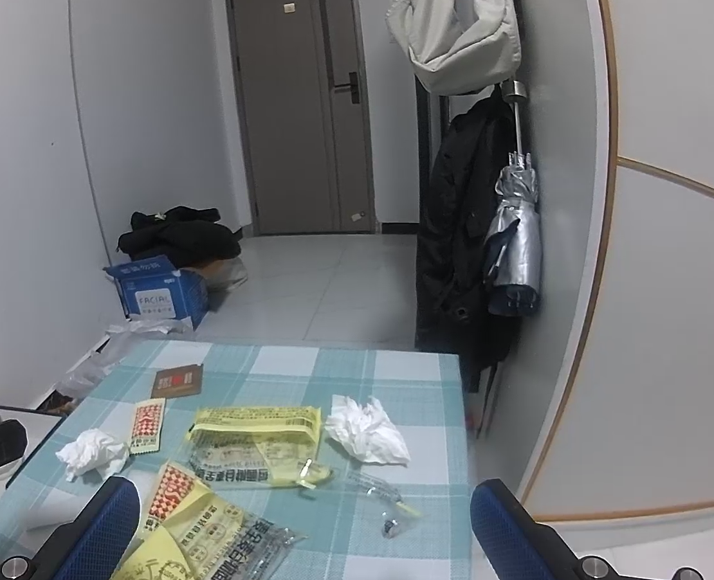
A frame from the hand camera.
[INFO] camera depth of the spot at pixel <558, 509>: 0.532 meters
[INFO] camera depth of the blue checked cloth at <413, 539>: 0.243 meters
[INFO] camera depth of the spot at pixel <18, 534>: 0.206 meters
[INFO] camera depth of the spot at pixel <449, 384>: 0.413 meters
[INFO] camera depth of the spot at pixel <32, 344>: 0.906 meters
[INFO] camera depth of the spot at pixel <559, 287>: 0.450 meters
